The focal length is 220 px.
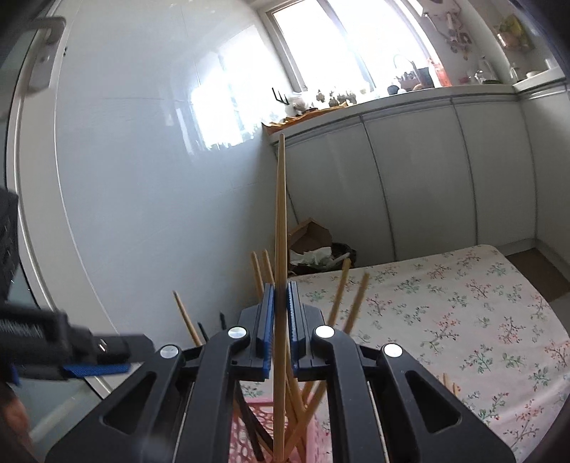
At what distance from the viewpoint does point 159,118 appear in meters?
0.423

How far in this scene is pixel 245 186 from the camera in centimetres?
70.3

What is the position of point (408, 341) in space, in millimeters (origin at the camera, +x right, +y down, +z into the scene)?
(185, 152, 253)

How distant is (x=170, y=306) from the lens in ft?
1.302

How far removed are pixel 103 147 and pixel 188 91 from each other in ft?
1.121

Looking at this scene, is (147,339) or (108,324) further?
(108,324)

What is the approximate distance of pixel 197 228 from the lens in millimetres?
504

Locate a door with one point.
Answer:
[39,71]

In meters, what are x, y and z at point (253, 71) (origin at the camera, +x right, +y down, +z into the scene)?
(-0.145, -0.844, 0.881)

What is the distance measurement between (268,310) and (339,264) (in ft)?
1.907

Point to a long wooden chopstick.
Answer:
[280, 199]

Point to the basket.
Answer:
(237, 440)

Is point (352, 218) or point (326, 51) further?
point (326, 51)

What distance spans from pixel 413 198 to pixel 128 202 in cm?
90.1

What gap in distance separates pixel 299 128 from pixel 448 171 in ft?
2.055

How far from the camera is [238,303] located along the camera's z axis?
579 mm

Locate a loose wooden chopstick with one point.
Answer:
(449, 383)

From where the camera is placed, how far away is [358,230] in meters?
0.877

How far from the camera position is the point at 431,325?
257mm

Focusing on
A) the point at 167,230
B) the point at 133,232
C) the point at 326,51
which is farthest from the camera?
the point at 326,51

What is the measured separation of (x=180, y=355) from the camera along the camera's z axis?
62mm
